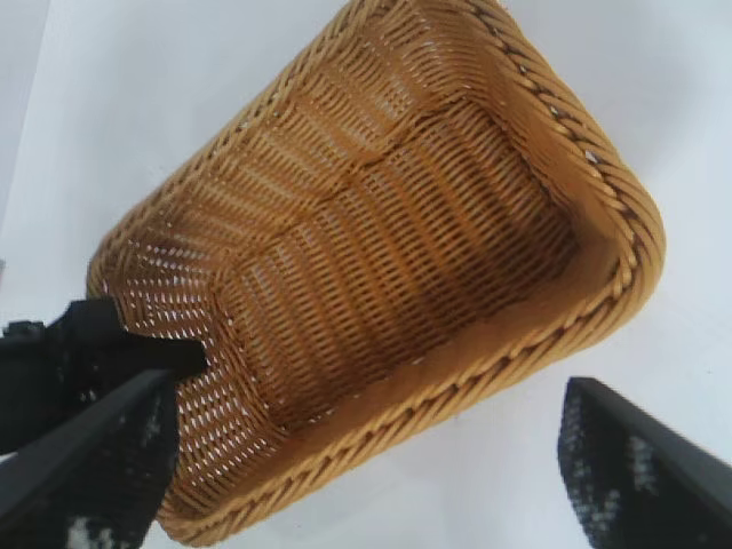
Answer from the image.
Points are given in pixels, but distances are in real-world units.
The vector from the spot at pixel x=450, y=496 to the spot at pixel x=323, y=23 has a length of 12.9 inches.
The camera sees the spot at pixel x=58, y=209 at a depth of 23.1 inches.
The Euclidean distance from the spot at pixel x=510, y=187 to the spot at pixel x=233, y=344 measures 8.2 inches.
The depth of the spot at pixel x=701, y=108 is 11.1 inches.
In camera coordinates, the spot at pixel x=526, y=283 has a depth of 12.1 inches.
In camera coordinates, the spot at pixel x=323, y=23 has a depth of 16.8 inches.
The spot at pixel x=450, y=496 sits 12.8 inches from the camera.
